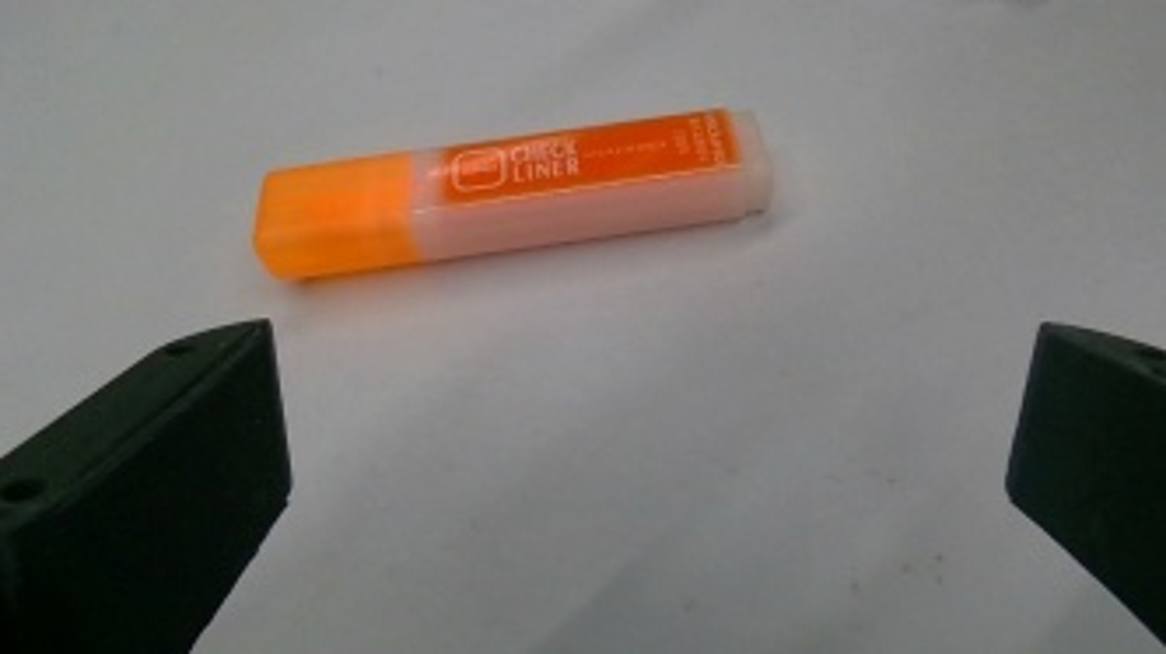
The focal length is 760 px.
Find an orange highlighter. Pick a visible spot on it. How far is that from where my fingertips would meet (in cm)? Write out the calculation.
Where the fingertips would meet: pixel (657, 389), depth ≈ 11.4 cm
Orange highlighter: pixel (397, 208), depth ≈ 17.0 cm
Forward = object depth - fingertip depth = 17.0 - 11.4 = 5.6 cm
Right of the fingertips ≈ -5.3 cm
Down from the fingertips ≈ -3.7 cm
Total distance = √(forward² + right² + down²) = √(5.6² + (-5.3)² + (-3.7)²) = 8.6 cm
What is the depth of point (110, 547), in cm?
6.2
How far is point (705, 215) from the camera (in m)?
0.172
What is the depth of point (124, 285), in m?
0.194
